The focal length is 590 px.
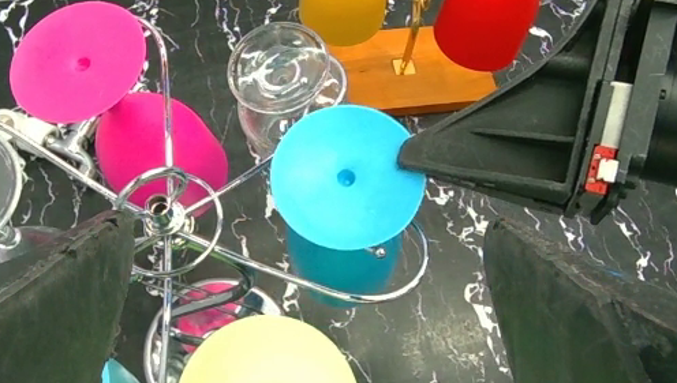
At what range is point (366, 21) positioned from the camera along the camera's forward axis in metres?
0.519

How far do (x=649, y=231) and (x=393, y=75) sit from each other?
13.32 inches

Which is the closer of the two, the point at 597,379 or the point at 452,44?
the point at 597,379

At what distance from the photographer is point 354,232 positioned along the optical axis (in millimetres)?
278

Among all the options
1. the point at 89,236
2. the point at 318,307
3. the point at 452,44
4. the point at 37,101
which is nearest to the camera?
the point at 89,236

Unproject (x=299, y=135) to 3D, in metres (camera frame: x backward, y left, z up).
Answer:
(-0.294, 0.020, 0.028)

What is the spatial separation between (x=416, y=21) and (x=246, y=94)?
39.5 centimetres

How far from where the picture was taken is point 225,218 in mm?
637

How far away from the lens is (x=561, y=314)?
0.108 meters

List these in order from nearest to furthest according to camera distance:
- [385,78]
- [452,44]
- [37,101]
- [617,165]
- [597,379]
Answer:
[597,379] < [617,165] < [37,101] < [452,44] < [385,78]

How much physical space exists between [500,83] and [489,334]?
318 mm

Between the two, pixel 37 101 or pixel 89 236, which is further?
pixel 37 101

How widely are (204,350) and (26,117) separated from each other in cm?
49.8

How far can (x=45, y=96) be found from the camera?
0.298 m

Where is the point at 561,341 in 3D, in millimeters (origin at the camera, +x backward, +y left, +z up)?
(-108, -40, -27)

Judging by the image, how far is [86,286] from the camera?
122mm

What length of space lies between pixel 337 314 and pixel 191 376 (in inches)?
14.60

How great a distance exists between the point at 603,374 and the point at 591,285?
0.046 ft

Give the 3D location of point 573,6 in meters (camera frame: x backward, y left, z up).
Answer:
(-0.820, -0.328, 0.260)

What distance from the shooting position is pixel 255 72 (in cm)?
31.9

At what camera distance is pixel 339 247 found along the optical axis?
27.6 centimetres

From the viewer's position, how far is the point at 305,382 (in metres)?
0.250

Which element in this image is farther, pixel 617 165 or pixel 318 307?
pixel 318 307
